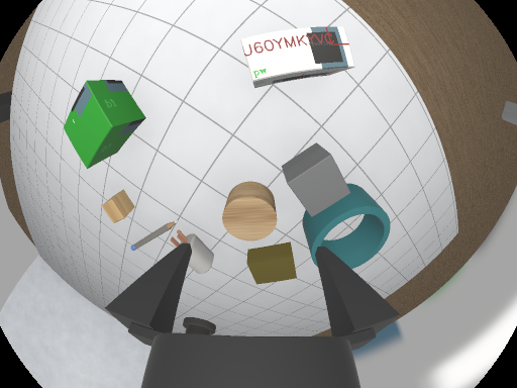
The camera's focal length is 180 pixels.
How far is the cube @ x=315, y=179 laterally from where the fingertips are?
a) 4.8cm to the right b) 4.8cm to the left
a
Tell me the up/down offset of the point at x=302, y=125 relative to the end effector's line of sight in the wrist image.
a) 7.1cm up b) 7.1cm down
a
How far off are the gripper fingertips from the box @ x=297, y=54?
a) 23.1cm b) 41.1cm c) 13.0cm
c
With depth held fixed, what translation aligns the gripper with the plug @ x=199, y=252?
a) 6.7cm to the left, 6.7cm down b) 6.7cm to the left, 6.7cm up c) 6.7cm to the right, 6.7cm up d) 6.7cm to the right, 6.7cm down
a
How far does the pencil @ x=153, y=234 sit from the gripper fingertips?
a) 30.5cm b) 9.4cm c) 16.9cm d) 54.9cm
c
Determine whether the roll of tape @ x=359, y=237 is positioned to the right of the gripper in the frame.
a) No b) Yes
b
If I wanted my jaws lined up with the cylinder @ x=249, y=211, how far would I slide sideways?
0.4cm to the left.
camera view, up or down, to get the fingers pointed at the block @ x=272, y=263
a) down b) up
a
